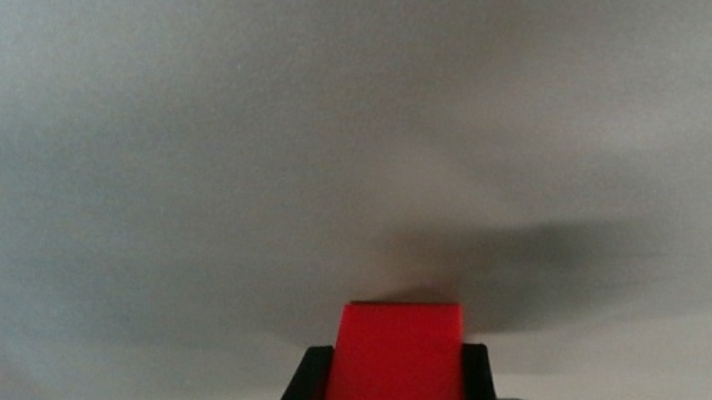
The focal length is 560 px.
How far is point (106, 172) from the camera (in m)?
0.145
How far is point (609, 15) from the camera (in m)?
0.111
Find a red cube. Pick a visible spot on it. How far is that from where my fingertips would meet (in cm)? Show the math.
Where the fingertips would meet: pixel (396, 373), depth ≈ 16.4 cm
Red cube: pixel (395, 390), depth ≈ 13.8 cm
Ahead = object depth - fingertip depth = 13.8 - 16.4 = -2.6 cm
Right of the fingertips ≈ 0.2 cm
Down from the fingertips ≈ -0.5 cm
Straight-line distance = √(ahead² + right² + down²) = √((-2.6)² + 0.2² + (-0.5)²) = 2.7 cm
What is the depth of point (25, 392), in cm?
21.6
